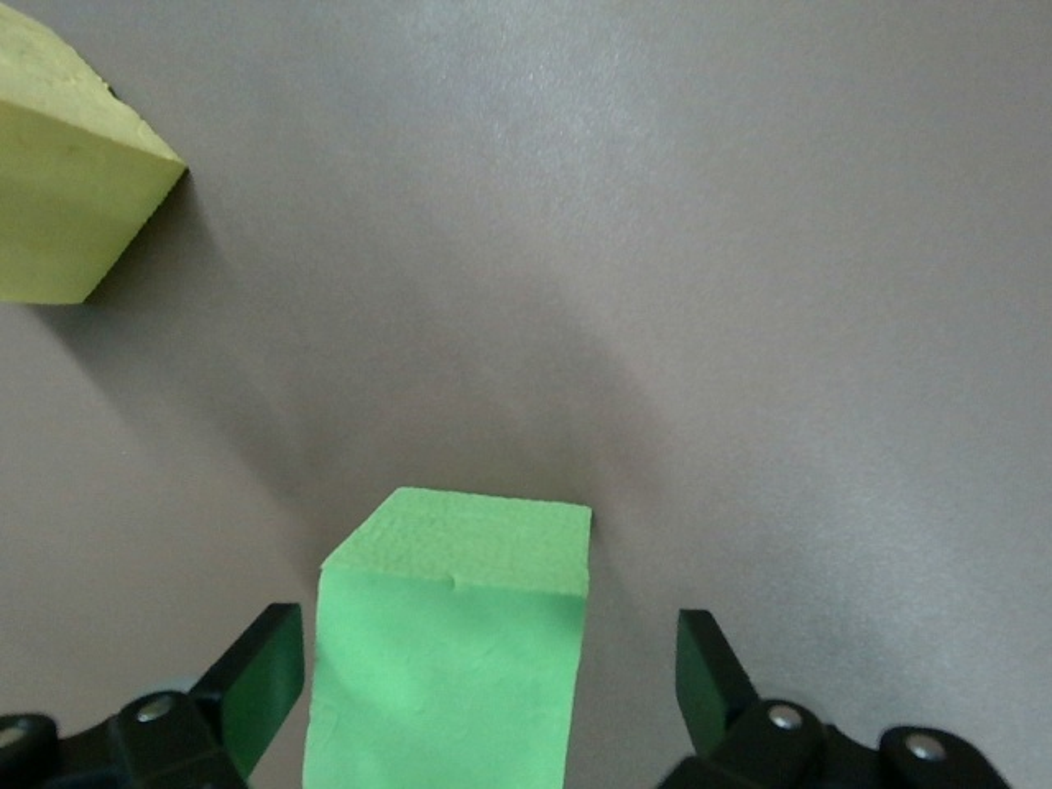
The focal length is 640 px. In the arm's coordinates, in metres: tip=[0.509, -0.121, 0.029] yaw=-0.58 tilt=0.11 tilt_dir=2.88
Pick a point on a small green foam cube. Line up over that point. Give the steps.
Small green foam cube: at (454, 650)
Going straight down, the gripper lands at: (491, 642)
Gap right in the image ≈ -0.004 m
Gap up in the image ≈ 0.012 m
Image right, in the arm's axes = (cos(yaw), sin(yaw)) = (cos(-0.58), sin(-0.58)) = (0.836, -0.548)
Image up, in the arm's axes = (-sin(yaw), cos(yaw)) = (0.548, 0.836)
Move = gap right × image right + gap up × image up = -0.004 × (0.836, -0.548) + 0.012 × (0.548, 0.836) = (0.003, 0.012) m
Target = tip + move = (0.509, -0.121) + (0.003, 0.012) = (0.512, -0.109) m
Length of the move = √(0.003² + 0.012²) = 0.012 m
Already lined up (within 0.02 m)? 0.012 < 0.02, so yes
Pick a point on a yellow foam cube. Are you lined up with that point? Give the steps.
Yellow foam cube: at (64, 198)
Going straight down, the gripper lands at: (491, 642)
Gap right in the image ≈ -0.111 m
Gap up in the image ≈ 0.116 m
Image right, in the arm's axes = (cos(yaw), sin(yaw)) = (cos(-0.58), sin(-0.58)) = (0.836, -0.548)
Image up, in the arm's axes = (-sin(yaw), cos(yaw)) = (0.548, 0.836)
Move = gap right × image right + gap up × image up = -0.111 × (0.836, -0.548) + 0.116 × (0.548, 0.836) = (-0.029, 0.158) m
Target = tip + move = (0.509, -0.121) + (-0.029, 0.158) = (0.480, 0.037) m
Length of the move = √((-0.029)² + 0.158²) = 0.161 m
Lined up (within 0.02 m)? 0.161 ≥ 0.02, so no
